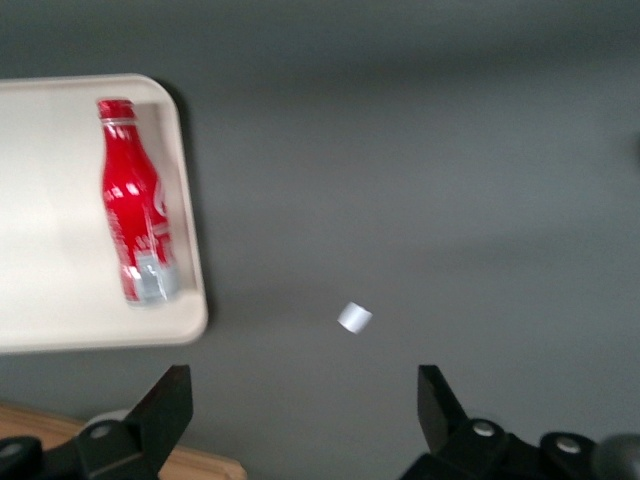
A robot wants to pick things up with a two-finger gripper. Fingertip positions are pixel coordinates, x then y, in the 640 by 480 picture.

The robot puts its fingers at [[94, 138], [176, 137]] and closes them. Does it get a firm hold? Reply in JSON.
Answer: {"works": false, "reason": "off_balance"}

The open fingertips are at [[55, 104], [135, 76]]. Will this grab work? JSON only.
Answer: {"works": false, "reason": "slips"}

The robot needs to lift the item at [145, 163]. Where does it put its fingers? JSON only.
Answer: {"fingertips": [[96, 206], [190, 211]]}

